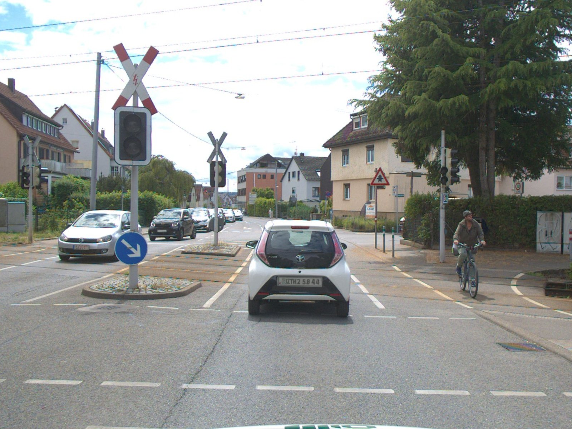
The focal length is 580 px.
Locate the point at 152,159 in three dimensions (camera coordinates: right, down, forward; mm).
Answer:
(-17368, -6847, 75414)

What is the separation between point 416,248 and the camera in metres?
22.8

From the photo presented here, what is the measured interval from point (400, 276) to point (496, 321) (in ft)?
20.7

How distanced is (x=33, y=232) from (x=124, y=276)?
705 inches

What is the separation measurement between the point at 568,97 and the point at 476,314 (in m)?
12.3

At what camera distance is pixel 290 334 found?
776cm

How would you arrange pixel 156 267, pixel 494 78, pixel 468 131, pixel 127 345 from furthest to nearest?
pixel 468 131 > pixel 494 78 > pixel 156 267 > pixel 127 345

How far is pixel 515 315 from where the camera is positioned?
30.6 feet

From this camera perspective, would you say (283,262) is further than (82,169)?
No

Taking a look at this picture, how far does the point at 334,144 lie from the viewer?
50.2 meters

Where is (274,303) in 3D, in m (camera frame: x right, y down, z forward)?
(-0.17, 1.30, 8.84)

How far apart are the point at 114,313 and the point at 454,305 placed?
595 centimetres

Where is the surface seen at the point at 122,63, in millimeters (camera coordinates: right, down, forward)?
(-2964, -2596, 10500)

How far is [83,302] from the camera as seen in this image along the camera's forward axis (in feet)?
32.2

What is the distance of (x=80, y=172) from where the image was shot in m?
59.9

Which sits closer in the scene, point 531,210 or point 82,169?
point 531,210

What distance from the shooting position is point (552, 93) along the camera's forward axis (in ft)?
61.3

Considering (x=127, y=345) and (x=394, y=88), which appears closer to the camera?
(x=127, y=345)

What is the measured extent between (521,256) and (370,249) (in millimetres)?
6439

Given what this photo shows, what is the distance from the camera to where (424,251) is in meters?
21.1

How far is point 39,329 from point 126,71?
16.0ft

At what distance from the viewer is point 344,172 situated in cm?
4963

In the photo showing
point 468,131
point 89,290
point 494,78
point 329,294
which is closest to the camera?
point 329,294
